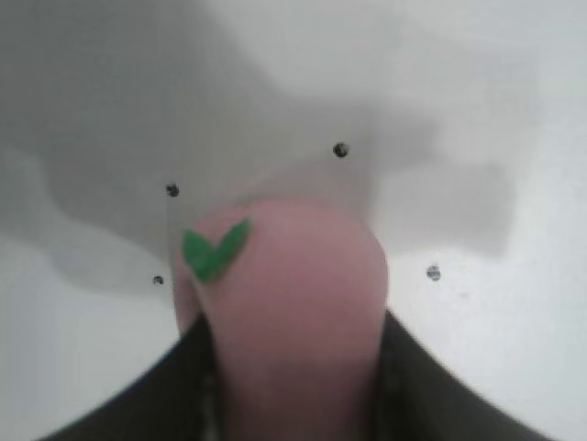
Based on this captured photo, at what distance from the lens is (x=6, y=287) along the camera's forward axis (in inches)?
6.78
